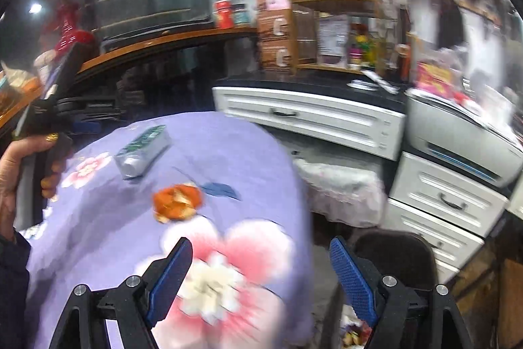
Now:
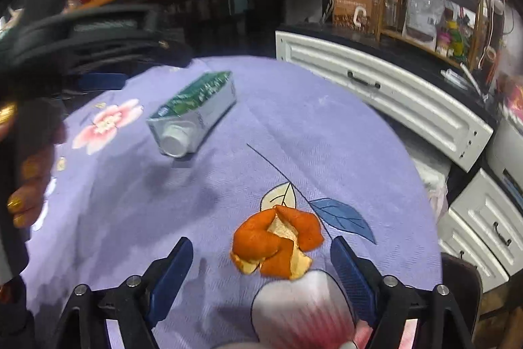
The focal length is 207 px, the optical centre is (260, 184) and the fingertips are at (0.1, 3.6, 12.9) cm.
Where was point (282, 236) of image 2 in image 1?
[180, 202]
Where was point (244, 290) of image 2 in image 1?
[162, 231]
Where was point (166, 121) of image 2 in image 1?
[124, 156]
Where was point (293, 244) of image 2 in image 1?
[186, 204]
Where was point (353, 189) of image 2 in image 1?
[233, 177]
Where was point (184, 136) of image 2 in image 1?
[135, 163]
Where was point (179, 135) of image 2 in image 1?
[132, 163]
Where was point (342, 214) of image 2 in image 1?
[220, 189]
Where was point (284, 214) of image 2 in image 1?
[180, 189]
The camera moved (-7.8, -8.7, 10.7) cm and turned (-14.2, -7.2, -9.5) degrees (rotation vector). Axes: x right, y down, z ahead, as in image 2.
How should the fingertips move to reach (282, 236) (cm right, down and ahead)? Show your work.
In image 1: (180, 202)
Lens distortion: small
Without the rotation = (180, 202) rotated by (14.2, 7.2, 9.5) degrees = (210, 140)
Disparity in y = 140 - 236 = -96 px
Pixels from centre = 140 - 184 = -44 px
Depth = (focal length · move down - pixels from centre · move ahead) / disparity = (207 · (-8.7) - (-44) · 10.7) / (-96) = (-1800.9 - (-470.8)) / (-96) = -1330.1 / (-96) = 13.9 cm
Right of the camera = (x - centre x) · depth / focal length = (282 - 260) · 13.9 / 207 = 1.5 cm
Down from the camera = (y - centre y) · depth / focal length = (236 - 184) · 13.9 / 207 = 3.5 cm
From the fingertips = (right, down, depth) - fingertips = (1.5, 3.5, 13.9) - (0.1, 3.6, 12.9) = (1.4, -0.1, 1.0) cm
Between the fingers? maybe
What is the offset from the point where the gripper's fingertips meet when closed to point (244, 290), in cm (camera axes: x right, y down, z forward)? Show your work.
In image 1: (162, 231)
Lens distortion: noticeable, but triangulation still works here
Without the rotation = (162, 231) rotated by (14.2, 7.2, 9.5) degrees = (192, 165)
Disparity in y = 165 - 290 = -125 px
Pixels from centre = 165 - 184 = -19 px
Depth = (focal length · move down - pixels from centre · move ahead) / disparity = (207 · (-8.7) - (-19) · 10.7) / (-125) = (-1800.9 - (-203.3)) / (-125) = -1597.6 / (-125) = 12.8 cm
Right of the camera ≈ -1.1 cm
Down from the camera ≈ 7.2 cm
From the fingertips = (right, down, depth) - fingertips = (-1.1, 7.2, 12.8) - (0.1, 3.6, 12.9) = (-1.2, 3.6, -0.1) cm
Between the fingers? no
